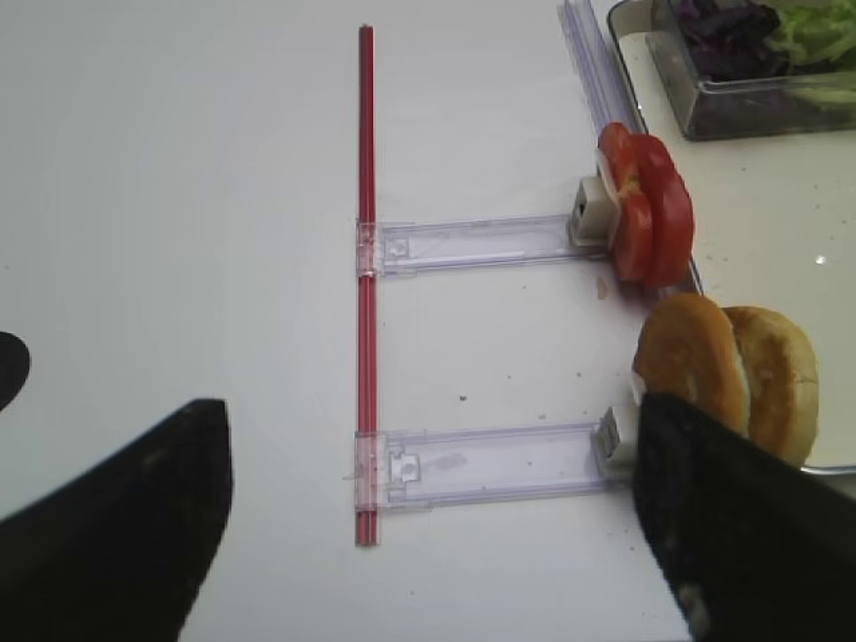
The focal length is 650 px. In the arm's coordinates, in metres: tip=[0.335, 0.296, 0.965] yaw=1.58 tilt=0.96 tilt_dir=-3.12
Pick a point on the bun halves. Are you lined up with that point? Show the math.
Bun halves: at (729, 375)
Where the gripper would land if lowered straight down: (435, 609)
Offset right in the image ≈ 0.114 m
Offset up in the image ≈ 0.068 m
Image right, in the arm's axes = (cos(yaw), sin(yaw)) = (cos(1.58), sin(1.58)) = (-0.009, 1.000)
Image up, in the arm's axes = (-sin(yaw), cos(yaw)) = (-1.000, -0.009)
Move = offset right · image right + offset up · image up = 0.114 · (-0.009, 1.000) + 0.068 · (-1.000, -0.009) = (-0.069, 0.113) m
New position = tip + move = (0.335, 0.296) + (-0.069, 0.113) = (0.266, 0.409) m
Distance to move = √((-0.069)² + 0.113²) = 0.132 m
Lined up (within 0.02 m)? 0.132 ≥ 0.02, so no
